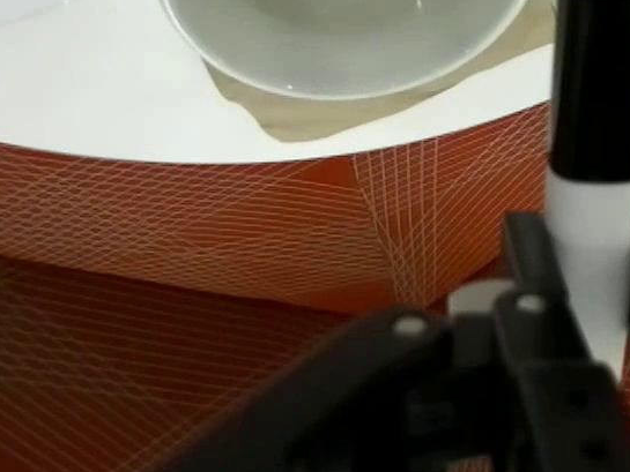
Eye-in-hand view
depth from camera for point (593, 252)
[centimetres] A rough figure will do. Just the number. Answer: 15
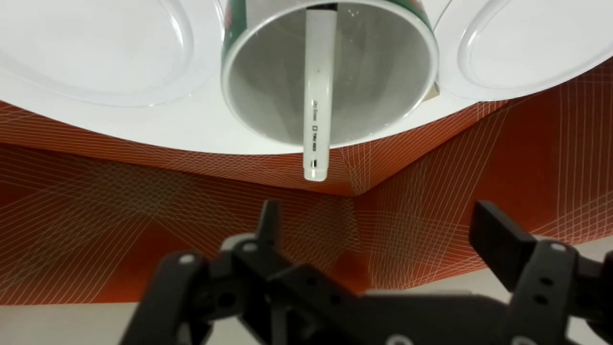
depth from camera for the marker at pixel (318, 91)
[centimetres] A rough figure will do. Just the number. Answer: 20
